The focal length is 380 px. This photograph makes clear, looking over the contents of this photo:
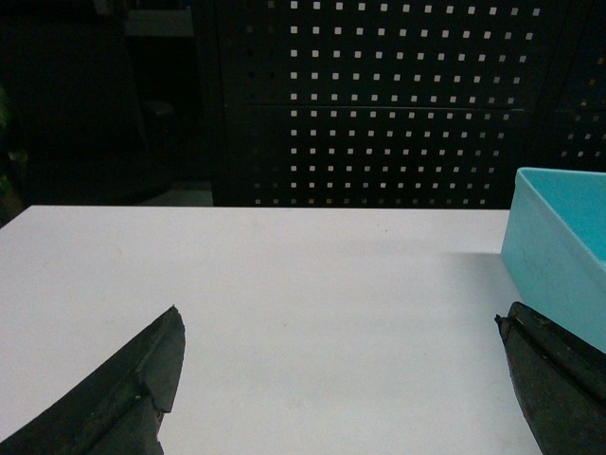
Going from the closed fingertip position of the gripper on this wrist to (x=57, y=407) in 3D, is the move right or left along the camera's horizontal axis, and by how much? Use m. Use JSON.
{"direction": "left", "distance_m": 0.053}

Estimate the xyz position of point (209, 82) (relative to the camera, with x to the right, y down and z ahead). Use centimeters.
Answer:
(-18.2, -27.6, 68.7)

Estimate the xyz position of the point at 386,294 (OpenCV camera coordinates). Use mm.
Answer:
(78, 59, 399)

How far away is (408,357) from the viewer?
0.329 metres

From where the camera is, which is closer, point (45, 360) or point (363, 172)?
point (45, 360)

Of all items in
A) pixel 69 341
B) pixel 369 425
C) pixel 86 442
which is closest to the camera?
pixel 86 442

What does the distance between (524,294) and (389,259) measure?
14.9cm

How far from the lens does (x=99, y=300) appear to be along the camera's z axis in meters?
0.383

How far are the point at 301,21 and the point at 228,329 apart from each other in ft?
1.780

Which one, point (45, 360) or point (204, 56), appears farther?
point (204, 56)

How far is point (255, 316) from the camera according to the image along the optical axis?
0.368 meters

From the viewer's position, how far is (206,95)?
2.331 ft

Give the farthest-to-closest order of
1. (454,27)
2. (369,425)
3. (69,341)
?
(454,27)
(69,341)
(369,425)

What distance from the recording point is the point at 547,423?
0.083 m

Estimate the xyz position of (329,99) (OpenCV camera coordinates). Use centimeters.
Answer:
(3.4, -25.6, 71.0)

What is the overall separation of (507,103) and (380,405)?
0.649 meters

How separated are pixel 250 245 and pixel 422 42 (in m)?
0.467

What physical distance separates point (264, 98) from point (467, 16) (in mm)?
374

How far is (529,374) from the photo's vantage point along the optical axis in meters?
0.088

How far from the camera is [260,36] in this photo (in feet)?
2.161

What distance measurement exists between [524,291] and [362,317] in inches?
6.77

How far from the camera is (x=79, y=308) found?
37.3 centimetres

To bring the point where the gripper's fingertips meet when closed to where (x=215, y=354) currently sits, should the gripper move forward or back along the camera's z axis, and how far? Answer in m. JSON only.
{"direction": "forward", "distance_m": 0.228}

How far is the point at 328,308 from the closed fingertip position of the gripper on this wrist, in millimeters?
282

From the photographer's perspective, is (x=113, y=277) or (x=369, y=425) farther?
(x=113, y=277)

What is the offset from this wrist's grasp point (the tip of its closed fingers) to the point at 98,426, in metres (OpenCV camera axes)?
(-0.044, 0.009, -0.036)

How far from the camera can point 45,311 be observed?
1.211 feet
